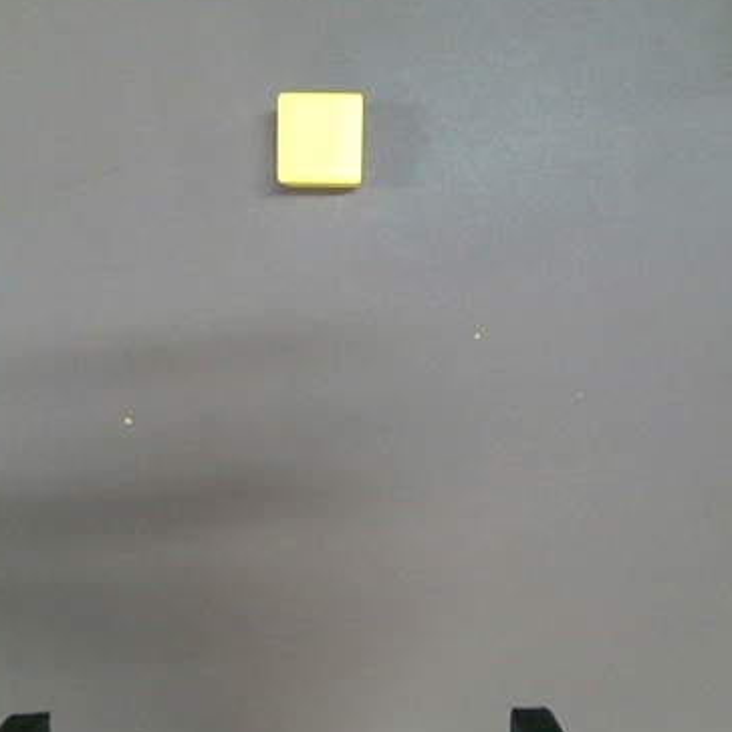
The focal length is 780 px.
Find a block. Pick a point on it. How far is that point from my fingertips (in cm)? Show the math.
Where the fingertips would meet: at (282, 724), depth: about 16.4 cm
Block: at (321, 138), depth: about 45.0 cm
Forward = object depth - fingertip depth = 45.0 - 16.4 = 28.6 cm
Right of the fingertips: about 0.4 cm
Down from the fingertips: about -23.5 cm
Total distance = sqrt(forward^2 + right^2 + down^2) = sqrt(28.6^2 + 0.4^2 + (-23.5)^2) = 37.0 cm
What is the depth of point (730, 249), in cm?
50.4
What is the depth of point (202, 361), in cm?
53.3
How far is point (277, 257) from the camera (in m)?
0.514
